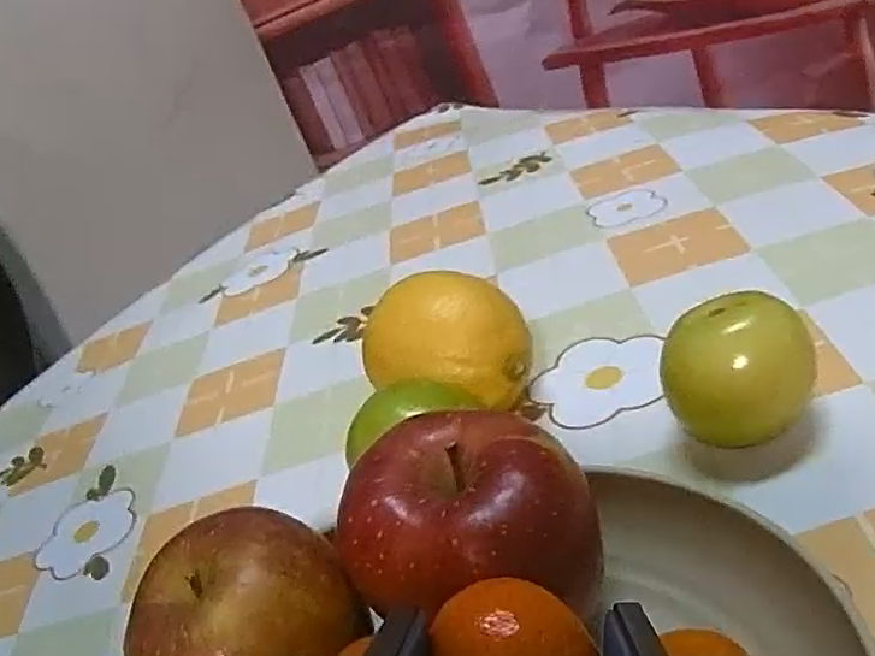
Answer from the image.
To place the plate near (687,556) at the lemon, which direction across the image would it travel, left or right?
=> Left
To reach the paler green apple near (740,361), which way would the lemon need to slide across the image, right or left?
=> Right
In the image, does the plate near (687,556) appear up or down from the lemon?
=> Down
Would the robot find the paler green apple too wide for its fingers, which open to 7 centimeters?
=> No
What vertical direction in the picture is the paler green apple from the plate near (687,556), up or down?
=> Up
